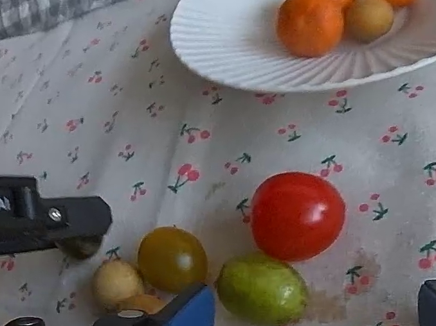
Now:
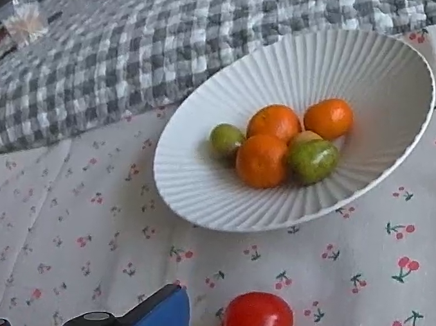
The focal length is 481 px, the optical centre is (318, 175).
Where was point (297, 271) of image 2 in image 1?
[349, 155]
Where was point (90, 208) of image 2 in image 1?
[87, 88]
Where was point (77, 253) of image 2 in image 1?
[65, 137]
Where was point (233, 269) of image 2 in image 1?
[262, 151]
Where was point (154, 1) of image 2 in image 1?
out of view
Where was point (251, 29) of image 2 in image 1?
out of view
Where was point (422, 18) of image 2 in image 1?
out of view
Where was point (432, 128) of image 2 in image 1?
out of view
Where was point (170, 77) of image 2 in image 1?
out of view
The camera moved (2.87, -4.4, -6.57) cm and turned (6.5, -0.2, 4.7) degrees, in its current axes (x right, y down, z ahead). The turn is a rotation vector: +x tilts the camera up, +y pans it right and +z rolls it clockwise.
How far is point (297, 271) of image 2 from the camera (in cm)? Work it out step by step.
Match in image 1: (349, 155)
Lens distortion: small
With the camera's turn undone = (349, 155) rotated by (-6.5, 0.2, -4.7) degrees = (351, 207)
Shift in y = 207 - 271 = -64 px
Pixels from centre = 207 - 175 = 32 px
Depth = (focal length × move down - pixels from centre × move ahead) / shift = (481 × (-4.4) - 32 × (-6.57)) / (-64) = (-2116.4 - (-210.24)) / (-64) = -1906.16 / (-64) = 29.8 cm
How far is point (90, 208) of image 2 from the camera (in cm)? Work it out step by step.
Match in image 1: (87, 88)
Lens distortion: too large to triangulate
Depth ≈ 40.2 cm
